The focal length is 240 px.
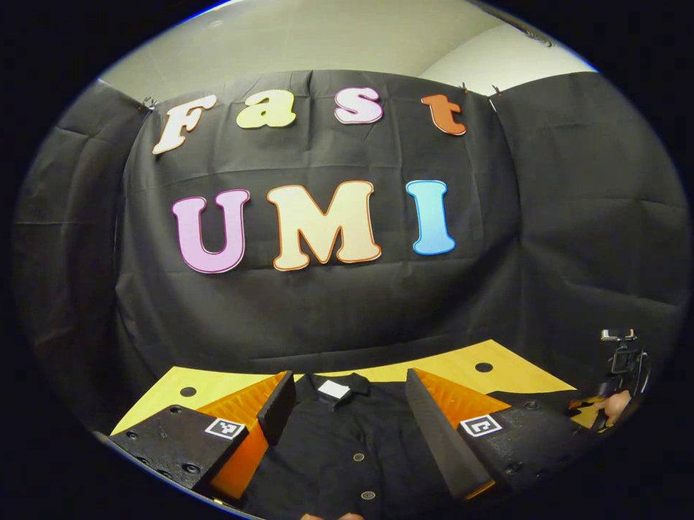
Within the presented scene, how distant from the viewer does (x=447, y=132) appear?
730 millimetres

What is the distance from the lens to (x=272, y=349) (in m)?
0.712

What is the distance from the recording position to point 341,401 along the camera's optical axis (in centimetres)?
41.5

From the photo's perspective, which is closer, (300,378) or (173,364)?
(300,378)

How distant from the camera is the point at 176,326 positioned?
657mm

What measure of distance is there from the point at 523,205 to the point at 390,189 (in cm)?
59.4

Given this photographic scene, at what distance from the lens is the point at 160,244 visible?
0.611 m

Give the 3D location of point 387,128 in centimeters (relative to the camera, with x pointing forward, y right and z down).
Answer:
(70.3, 14.4, -54.9)

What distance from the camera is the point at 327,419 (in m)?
0.350

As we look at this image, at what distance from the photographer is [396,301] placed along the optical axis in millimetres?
744

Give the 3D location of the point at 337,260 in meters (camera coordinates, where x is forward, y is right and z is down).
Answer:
(0.711, -0.030, 0.001)

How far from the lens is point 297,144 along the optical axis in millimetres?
668

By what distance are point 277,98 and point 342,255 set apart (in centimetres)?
74.0

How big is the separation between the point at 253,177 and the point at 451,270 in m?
0.759

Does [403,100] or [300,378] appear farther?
[403,100]

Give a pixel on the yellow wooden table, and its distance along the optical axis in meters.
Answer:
(460, 360), 0.501 meters

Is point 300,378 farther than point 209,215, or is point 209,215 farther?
point 209,215

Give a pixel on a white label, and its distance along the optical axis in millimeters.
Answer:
[334, 391], 461 millimeters

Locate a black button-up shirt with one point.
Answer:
(351, 440)

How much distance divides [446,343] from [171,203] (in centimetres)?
118.5
